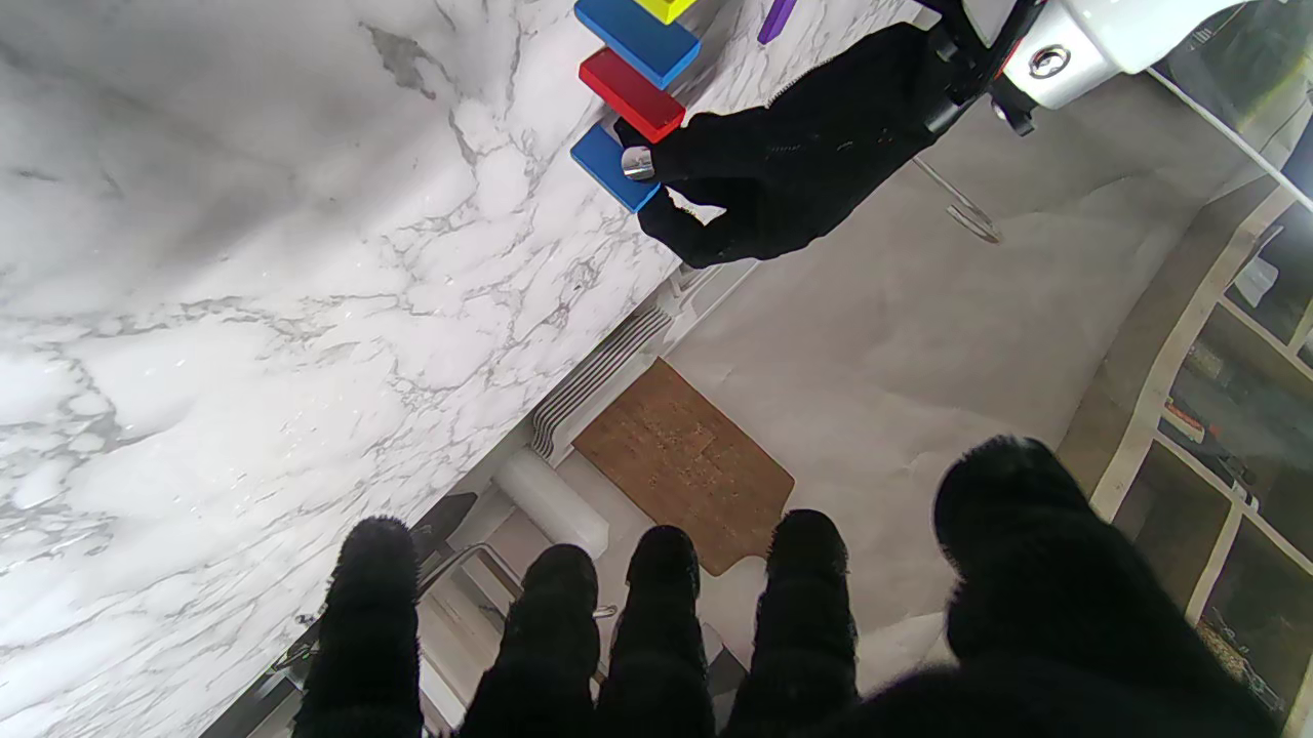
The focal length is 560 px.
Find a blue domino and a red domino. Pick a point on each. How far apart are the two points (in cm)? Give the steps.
Blue domino: at (599, 150), depth ≈ 26.8 cm
Red domino: at (649, 109), depth ≈ 23.6 cm
Difference in the image plane ≈ 2.4 cm
Depth difference = 26.8 - 23.6 = 3.2 cm
Total distance = sqrt(difference in the image plane^2 + depth difference^2) = sqrt(2.4^2 + 3.2^2) = 4.0 cm
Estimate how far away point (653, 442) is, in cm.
76.1
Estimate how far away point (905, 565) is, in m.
0.726
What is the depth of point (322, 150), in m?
0.156
